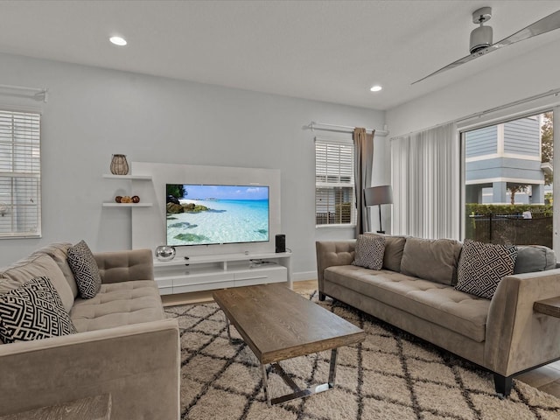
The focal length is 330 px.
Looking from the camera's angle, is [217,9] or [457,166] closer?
[217,9]

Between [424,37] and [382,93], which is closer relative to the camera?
[424,37]

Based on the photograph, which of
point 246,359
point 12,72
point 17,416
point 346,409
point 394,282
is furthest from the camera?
point 12,72

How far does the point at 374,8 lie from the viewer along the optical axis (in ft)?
8.58

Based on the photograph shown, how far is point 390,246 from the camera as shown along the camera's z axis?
11.5 feet

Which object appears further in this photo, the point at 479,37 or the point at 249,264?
the point at 249,264

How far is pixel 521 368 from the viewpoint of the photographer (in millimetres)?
1904

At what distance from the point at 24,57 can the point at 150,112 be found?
1.30 m

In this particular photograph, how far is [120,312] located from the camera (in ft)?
6.81

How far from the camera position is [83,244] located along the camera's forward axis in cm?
268

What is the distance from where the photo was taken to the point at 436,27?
289 cm

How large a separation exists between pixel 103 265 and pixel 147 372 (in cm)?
199

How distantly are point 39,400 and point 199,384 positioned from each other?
1.03 m

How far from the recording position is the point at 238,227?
4.22 meters

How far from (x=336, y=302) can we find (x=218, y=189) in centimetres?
195

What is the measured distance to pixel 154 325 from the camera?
1244 mm

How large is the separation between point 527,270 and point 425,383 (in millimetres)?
1062

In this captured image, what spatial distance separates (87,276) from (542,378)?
3.13 m

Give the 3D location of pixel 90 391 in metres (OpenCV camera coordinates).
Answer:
(-0.66, 0.63, 1.15)

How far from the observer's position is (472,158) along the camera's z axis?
4211mm

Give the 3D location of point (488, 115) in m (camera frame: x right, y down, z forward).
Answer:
(2.41, -1.09, 3.80)

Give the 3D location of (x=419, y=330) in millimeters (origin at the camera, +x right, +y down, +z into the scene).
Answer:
(1026, 884, 2418)

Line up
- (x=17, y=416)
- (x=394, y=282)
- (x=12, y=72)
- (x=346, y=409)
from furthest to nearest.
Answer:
(x=12, y=72) → (x=394, y=282) → (x=346, y=409) → (x=17, y=416)
